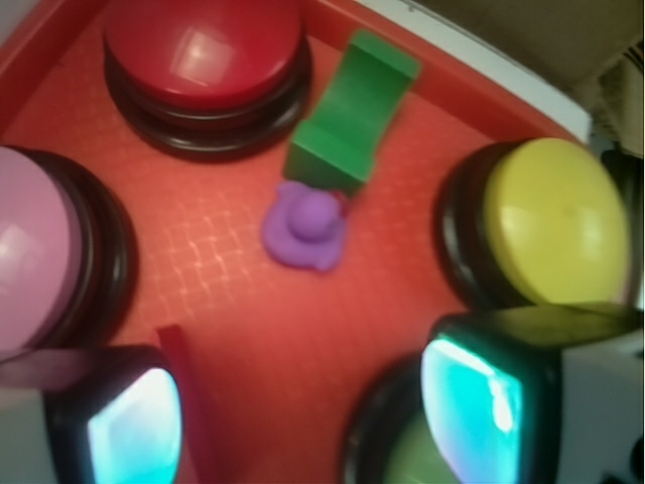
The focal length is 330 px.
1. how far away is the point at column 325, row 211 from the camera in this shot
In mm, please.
Somewhere near 113 millimeters.
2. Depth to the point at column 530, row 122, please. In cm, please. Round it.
I'd estimate 15 centimeters.
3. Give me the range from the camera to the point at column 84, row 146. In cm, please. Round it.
13 centimeters or so.
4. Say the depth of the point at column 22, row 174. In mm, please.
Depth: 97 millimeters.
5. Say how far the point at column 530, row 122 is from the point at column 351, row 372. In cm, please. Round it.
roughly 14 centimeters
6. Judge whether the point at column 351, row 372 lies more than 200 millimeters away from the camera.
No.
